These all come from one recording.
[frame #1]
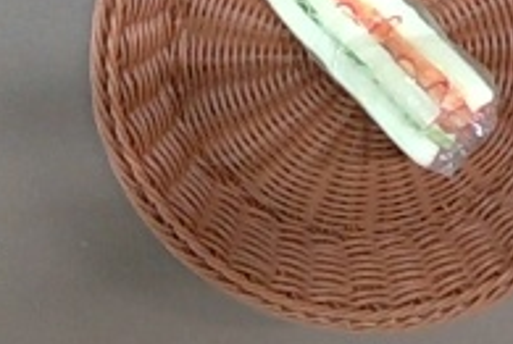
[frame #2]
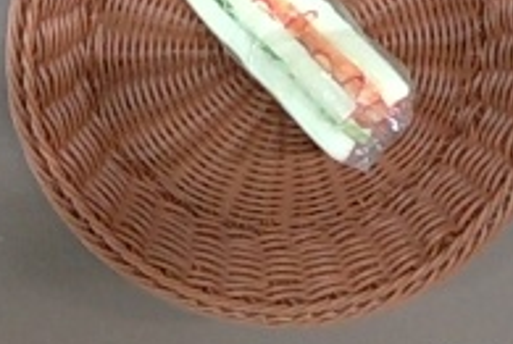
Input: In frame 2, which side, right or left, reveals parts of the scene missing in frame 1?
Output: right
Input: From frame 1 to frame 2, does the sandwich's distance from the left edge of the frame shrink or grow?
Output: shrink
